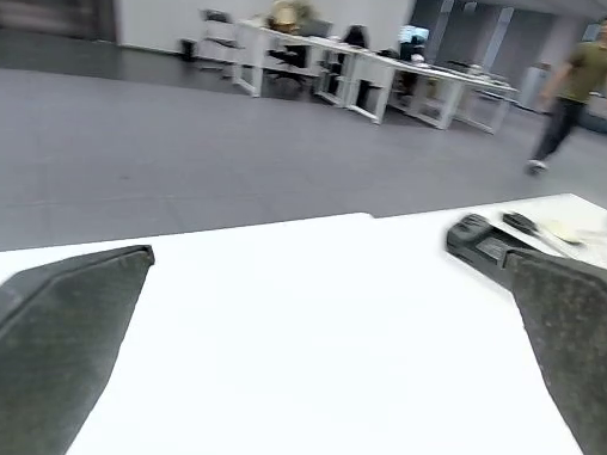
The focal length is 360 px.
Which is at less depth: pixel (522, 253) or pixel (47, 357)? pixel (47, 357)
Distance of pixel (111, 319) from the lens (centimetres)? 8.5 cm
How far away from the viewer does pixel (111, 323) sit (centimetres)? 8.5 cm
How far from the camera would you say pixel (368, 221) is (centimetres)? 51.9 cm
